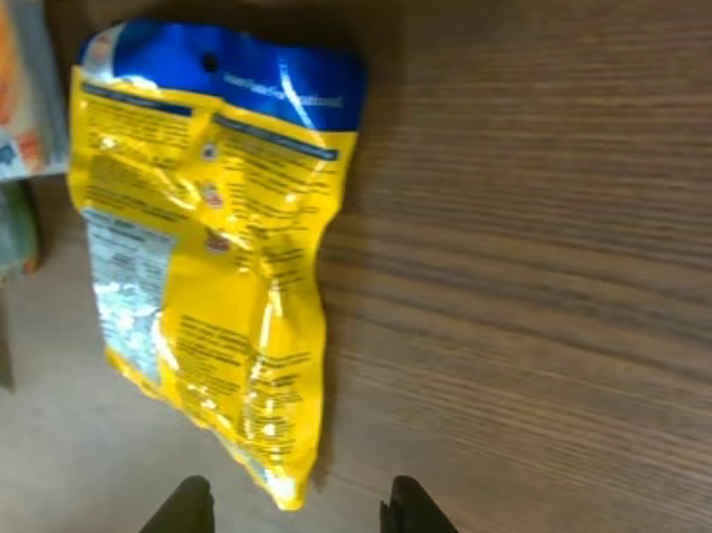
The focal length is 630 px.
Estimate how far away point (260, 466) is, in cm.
24.4
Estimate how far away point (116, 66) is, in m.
0.230
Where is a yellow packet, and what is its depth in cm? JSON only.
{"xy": [212, 112], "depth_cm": 21.5}
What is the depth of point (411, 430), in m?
0.214
